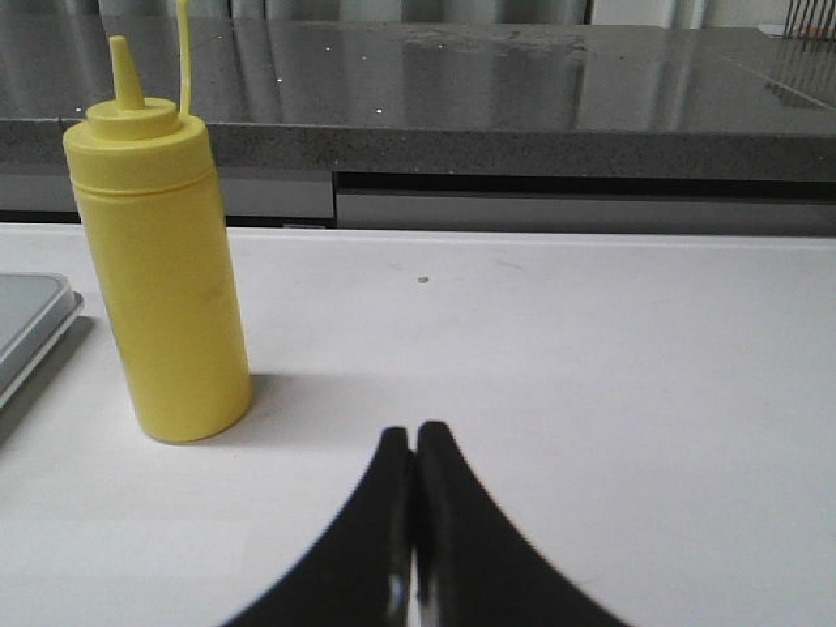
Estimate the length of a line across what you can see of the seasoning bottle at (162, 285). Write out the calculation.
Real span ≈ 20.0 cm
Endpoints: (118, 36), (191, 442)
Span in pixels = √((191 - 118)² + (442 - 36)²) = 413 px
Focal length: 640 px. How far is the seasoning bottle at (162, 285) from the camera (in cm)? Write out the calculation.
Depth = focal length × real span / span in pixels = 640 × 20.0 / 413 = 31.0 cm
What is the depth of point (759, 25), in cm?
104.0
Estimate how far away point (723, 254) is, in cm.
54.6
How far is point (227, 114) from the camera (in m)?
0.557
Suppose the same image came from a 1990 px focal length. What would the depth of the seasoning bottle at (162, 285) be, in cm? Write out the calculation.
Depth = focal length × real span / span in pixels = 1990 × 20.0 / 413 = 96.4 cm
